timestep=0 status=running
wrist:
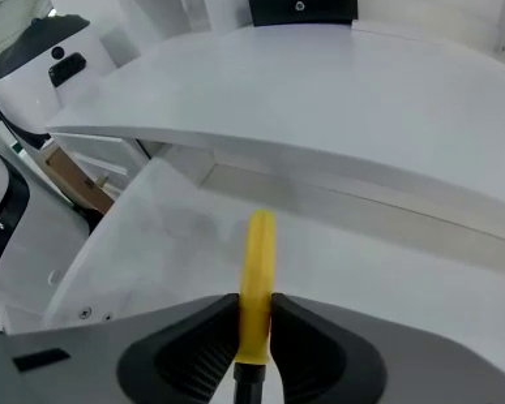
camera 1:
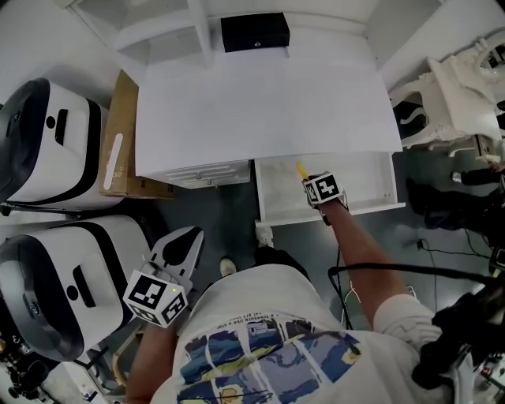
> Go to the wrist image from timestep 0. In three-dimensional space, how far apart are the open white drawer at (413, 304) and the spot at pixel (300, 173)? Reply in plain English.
Straight-line distance, the open white drawer at (413, 304) to the spot at pixel (300, 173): 0.187 m.
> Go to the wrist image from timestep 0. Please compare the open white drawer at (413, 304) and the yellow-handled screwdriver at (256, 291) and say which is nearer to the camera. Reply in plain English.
Comparing how far the open white drawer at (413, 304) and the yellow-handled screwdriver at (256, 291) are from the camera, the nearer is the yellow-handled screwdriver.
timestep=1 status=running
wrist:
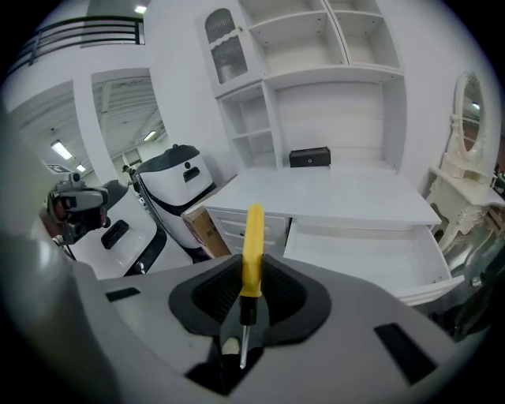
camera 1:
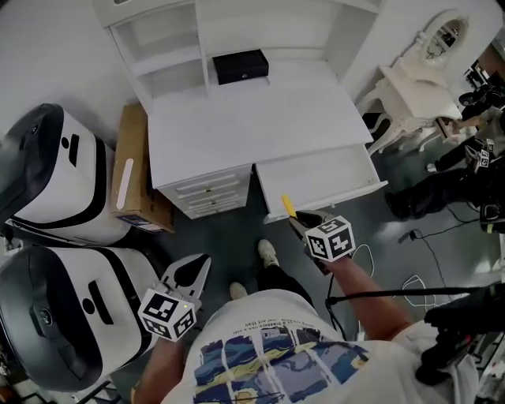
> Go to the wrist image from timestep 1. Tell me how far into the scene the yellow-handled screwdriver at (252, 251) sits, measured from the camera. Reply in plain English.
The z-distance from the camera to the yellow-handled screwdriver at (252, 251) is 0.107 m.
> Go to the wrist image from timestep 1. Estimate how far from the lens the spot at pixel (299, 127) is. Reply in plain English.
The spot at pixel (299, 127) lies at roughly 0.671 m from the camera.
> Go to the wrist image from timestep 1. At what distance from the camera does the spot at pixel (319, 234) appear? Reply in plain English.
Relative to the camera, the spot at pixel (319, 234) sits at a depth of 0.415 m.
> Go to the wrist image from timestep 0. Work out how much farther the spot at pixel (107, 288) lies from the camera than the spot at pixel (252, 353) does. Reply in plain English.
With the spot at pixel (252, 353) set to zero depth, the spot at pixel (107, 288) sits at 0.079 m.
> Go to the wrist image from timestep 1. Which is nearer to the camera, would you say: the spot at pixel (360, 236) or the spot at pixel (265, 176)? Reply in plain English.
Comparing how far the spot at pixel (360, 236) and the spot at pixel (265, 176) are from the camera, the nearer is the spot at pixel (360, 236).
